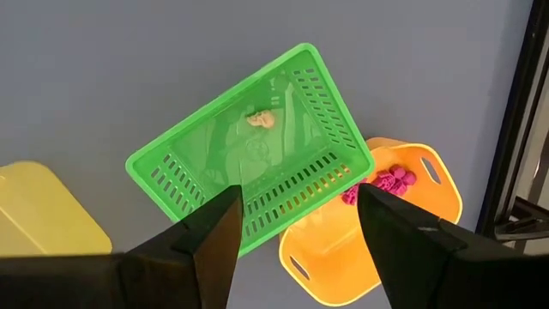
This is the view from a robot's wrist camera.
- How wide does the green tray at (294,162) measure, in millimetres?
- Maybe 148 millimetres.
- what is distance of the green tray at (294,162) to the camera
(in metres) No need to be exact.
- Looks like 0.26 metres.
